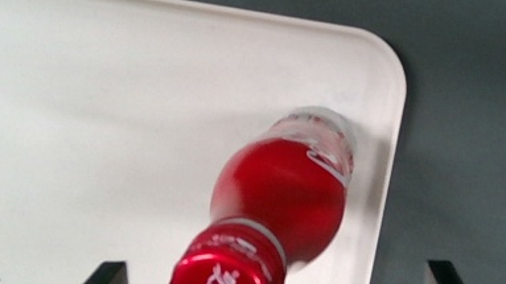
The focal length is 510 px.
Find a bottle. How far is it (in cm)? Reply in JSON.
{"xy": [280, 192], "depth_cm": 17.9}
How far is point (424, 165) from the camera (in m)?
0.303
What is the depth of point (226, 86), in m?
0.309
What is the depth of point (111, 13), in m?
0.312
